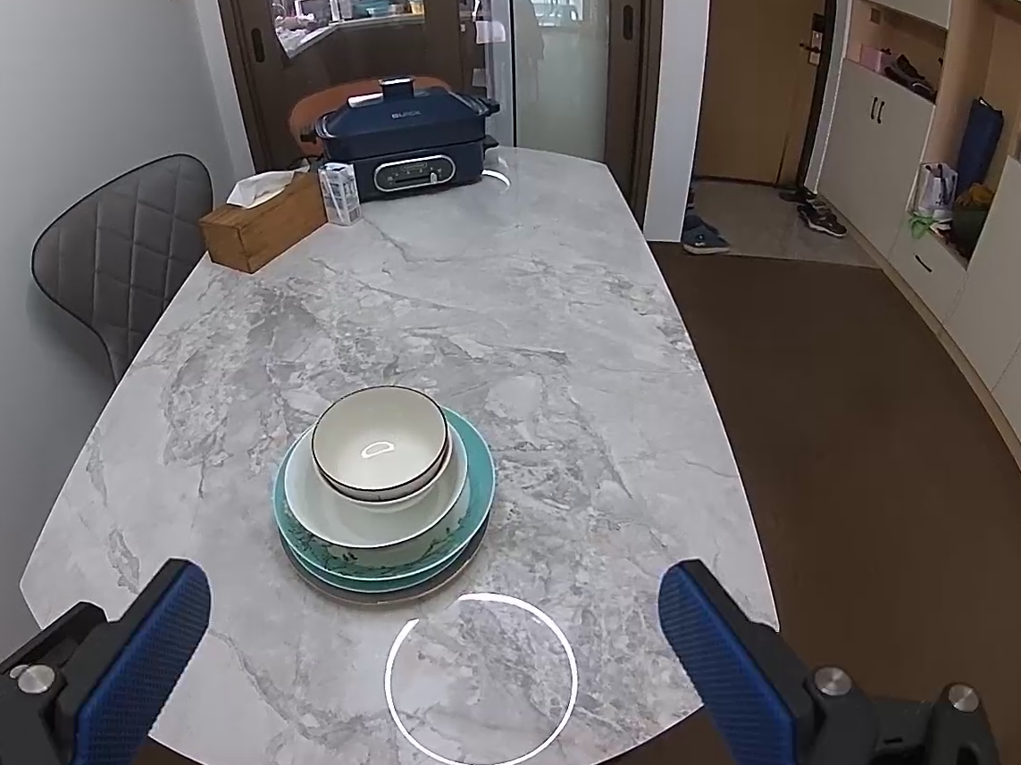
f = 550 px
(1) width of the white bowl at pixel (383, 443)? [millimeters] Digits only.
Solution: 116
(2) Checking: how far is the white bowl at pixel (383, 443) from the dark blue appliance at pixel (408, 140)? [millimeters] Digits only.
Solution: 697
